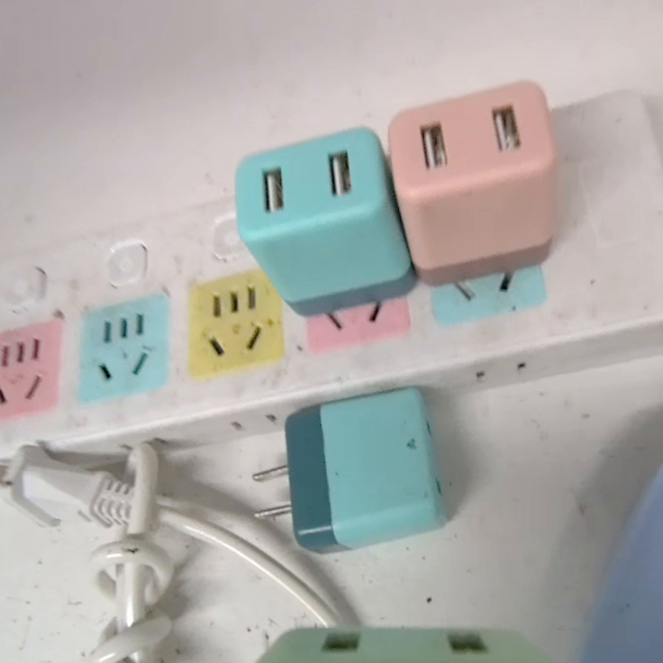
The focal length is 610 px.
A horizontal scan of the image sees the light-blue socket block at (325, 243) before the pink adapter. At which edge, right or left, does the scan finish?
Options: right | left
right
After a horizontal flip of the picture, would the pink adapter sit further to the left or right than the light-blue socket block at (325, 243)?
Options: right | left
left
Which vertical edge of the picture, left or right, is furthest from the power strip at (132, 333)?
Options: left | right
right
